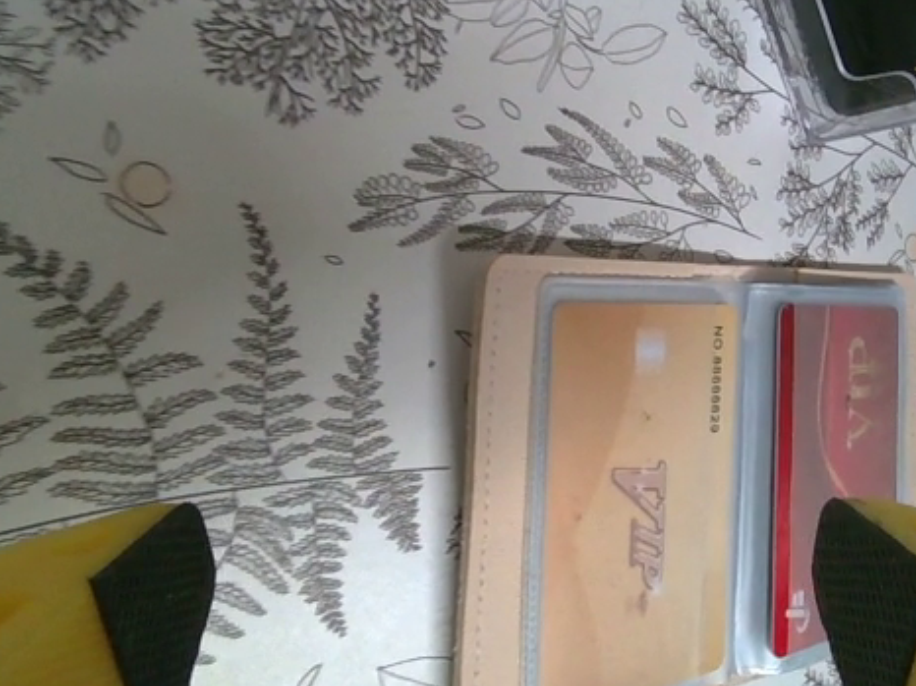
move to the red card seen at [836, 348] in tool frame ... right by 8.6 cm; down by 3.6 cm; forward by 9.9 cm
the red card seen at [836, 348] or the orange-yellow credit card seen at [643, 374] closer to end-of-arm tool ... orange-yellow credit card
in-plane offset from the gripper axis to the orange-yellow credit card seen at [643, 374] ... right by 3.0 cm; down by 2.3 cm
